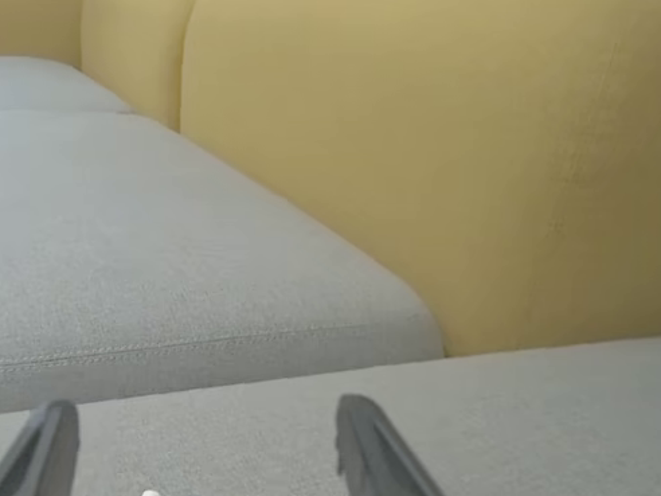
[INFO] true distance pixel <200, 444> to pixel <575, 24>: 530mm
[INFO] farther item, pixel <75, 121> vs pixel <20, 50>: pixel <20, 50>
[INFO] farther target (pixel <367, 11>, pixel <564, 377>): pixel <367, 11>
[INFO] measured distance pixel <20, 50> to pixel <18, 23>: 92mm
